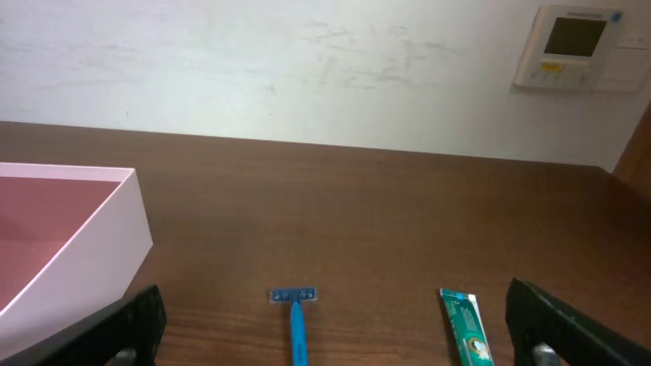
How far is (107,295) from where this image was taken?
26.8 cm

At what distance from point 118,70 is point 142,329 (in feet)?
2.05

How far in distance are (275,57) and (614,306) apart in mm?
554

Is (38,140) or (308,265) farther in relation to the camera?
(38,140)

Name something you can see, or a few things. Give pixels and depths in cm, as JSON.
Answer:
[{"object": "wall thermostat", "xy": [575, 46], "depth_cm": 53.8}, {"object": "green toothpaste tube", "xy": [466, 325], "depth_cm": 27.8}, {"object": "blue razor", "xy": [296, 320], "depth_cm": 26.9}]

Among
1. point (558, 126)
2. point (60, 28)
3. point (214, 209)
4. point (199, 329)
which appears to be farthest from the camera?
point (558, 126)

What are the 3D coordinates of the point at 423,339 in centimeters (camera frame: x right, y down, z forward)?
(8.7, 13.5, 28.2)

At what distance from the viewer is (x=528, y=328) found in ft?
0.25

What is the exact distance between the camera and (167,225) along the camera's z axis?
1.275 feet

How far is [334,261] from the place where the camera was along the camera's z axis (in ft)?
1.17

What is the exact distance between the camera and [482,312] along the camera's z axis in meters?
0.31

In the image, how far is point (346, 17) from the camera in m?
0.53

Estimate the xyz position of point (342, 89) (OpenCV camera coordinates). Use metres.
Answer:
(0.035, -0.163, 0.586)

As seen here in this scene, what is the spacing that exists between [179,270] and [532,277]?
0.37 m

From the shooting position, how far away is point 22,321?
0.18 meters

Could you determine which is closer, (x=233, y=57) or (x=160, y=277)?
(x=160, y=277)

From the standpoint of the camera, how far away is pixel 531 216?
0.47m

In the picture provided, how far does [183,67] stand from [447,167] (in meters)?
0.49
